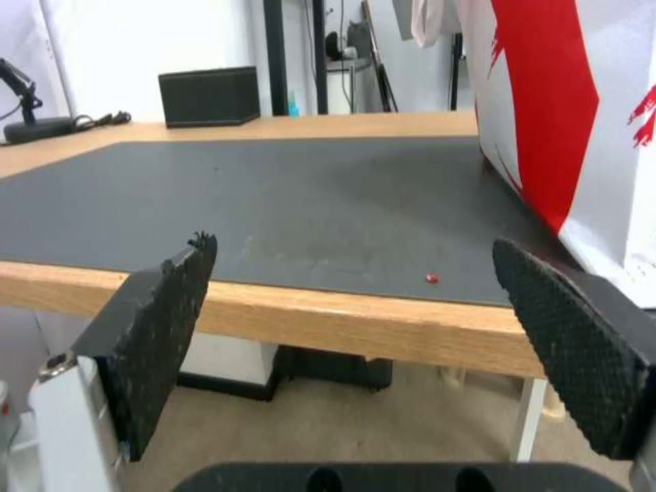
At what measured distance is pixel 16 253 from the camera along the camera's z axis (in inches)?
12.43

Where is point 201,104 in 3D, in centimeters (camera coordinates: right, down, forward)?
(-30.5, -24.9, 78.6)

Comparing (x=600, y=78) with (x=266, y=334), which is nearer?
(x=600, y=78)

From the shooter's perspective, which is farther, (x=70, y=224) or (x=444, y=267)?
(x=70, y=224)

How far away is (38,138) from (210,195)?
71.7 cm

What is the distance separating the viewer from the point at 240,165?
1.606 ft

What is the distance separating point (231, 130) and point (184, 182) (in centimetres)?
31.8

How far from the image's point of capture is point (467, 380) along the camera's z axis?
1212mm

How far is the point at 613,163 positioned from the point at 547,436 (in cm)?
109.3

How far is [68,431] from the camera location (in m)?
0.061

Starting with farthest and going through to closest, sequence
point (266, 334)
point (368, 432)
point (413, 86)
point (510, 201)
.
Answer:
1. point (413, 86)
2. point (368, 432)
3. point (510, 201)
4. point (266, 334)

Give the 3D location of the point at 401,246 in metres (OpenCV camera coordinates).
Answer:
(0.059, 0.002, 0.273)

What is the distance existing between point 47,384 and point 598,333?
0.397 feet

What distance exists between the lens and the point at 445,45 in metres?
2.765

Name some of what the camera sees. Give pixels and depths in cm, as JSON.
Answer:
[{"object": "tiny red crumb", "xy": [430, 278], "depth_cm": 23.4}, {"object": "side panel", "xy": [547, 102], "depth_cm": 21.2}]

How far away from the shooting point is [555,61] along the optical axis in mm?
201

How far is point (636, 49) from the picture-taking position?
167 millimetres

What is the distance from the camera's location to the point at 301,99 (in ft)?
4.917
